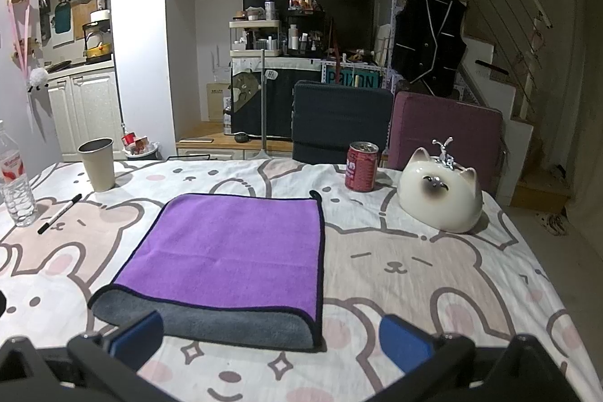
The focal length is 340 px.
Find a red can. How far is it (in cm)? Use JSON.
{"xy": [361, 171], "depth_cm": 64.2}
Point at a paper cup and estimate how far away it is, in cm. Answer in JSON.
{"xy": [97, 156], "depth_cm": 61.9}
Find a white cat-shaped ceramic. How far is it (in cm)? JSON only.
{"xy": [441, 193], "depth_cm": 52.9}
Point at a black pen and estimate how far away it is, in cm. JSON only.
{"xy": [77, 197], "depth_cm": 64.3}
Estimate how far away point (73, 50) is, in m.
2.310
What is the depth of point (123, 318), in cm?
38.5
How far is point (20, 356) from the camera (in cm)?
7.0
